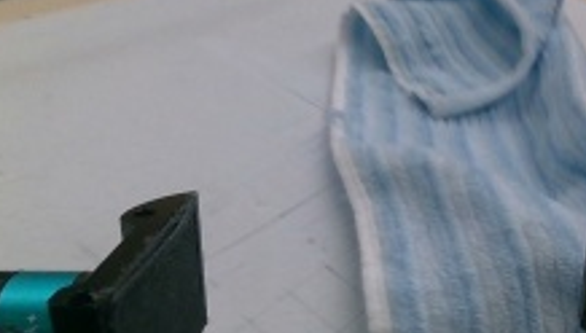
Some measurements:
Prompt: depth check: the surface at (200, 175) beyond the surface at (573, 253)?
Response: yes

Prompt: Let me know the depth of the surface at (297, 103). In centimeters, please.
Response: 32.1 cm

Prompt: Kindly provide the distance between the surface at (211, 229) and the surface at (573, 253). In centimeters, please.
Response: 13.7 cm

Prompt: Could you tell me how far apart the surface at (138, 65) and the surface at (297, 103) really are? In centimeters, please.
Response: 9.3 cm

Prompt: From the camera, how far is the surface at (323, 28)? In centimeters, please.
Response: 40.4 cm

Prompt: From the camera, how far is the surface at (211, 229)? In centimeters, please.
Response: 23.7 cm

